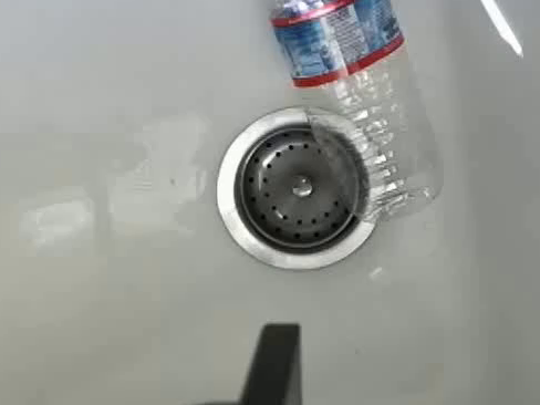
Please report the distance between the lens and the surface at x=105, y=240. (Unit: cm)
About 51.0 cm.
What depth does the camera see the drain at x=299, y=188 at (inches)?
The depth is 19.6 in.
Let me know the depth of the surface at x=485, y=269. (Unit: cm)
It's roughly 49.8 cm from the lens.
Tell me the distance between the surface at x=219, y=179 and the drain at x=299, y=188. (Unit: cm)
Roughly 4.8 cm in a straight line.
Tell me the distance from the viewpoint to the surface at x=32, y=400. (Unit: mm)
Somewhere near 542 mm.
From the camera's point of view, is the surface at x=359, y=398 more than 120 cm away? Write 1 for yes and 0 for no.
0
